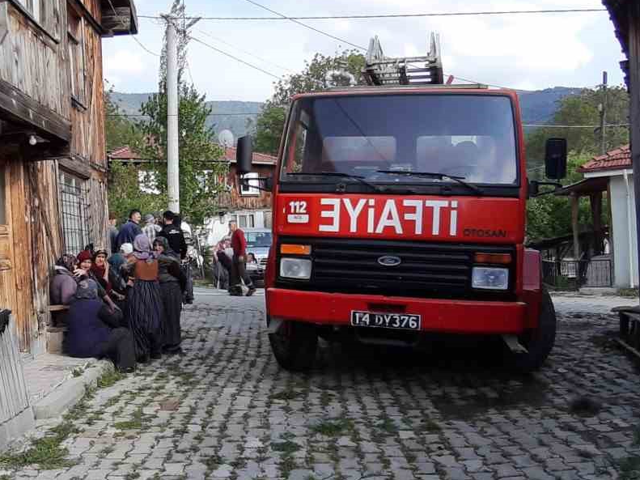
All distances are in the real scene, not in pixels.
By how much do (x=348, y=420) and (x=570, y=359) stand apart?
3.83 meters

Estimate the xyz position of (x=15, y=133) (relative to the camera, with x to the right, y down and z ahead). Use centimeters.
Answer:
(-327, -115, 886)

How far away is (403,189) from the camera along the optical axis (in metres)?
7.76

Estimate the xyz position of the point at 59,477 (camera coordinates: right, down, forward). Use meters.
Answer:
(-1.70, 1.55, 5.37)

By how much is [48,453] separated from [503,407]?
3.91m

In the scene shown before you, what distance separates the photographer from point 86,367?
27.8ft

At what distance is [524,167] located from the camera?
26.1 ft

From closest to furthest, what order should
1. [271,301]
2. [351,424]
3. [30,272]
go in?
1. [351,424]
2. [271,301]
3. [30,272]

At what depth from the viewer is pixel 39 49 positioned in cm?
891

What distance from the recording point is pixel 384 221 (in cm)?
773

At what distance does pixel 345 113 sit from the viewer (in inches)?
330

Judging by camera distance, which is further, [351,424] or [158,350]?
[158,350]

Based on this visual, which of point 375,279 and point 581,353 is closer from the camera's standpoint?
point 375,279

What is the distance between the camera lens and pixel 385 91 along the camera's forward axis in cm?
839

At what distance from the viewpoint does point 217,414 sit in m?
7.24

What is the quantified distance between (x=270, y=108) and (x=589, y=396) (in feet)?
178

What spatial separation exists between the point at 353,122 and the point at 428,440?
3318 millimetres

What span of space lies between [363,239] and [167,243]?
7156 mm

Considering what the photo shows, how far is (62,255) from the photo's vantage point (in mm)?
10992

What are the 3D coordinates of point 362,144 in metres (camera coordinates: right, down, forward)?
(0.40, -0.92, 8.21)

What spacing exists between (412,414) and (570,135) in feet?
211

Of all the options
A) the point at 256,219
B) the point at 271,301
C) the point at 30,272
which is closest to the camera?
the point at 271,301

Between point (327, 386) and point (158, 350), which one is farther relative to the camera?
point (158, 350)
